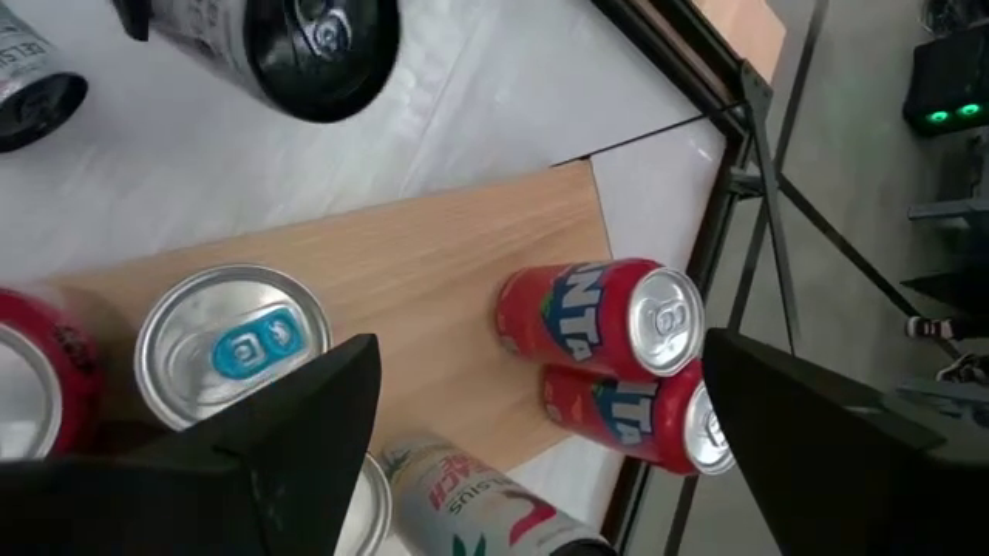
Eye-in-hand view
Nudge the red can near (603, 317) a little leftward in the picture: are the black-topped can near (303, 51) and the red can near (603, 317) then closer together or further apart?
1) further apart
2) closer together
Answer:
2
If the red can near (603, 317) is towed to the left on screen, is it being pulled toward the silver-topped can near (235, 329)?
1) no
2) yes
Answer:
2
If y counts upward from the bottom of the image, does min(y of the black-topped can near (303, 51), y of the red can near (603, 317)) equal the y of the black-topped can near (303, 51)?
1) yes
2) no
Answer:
2
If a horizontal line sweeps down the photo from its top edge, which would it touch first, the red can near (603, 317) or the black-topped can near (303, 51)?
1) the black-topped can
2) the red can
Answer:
1
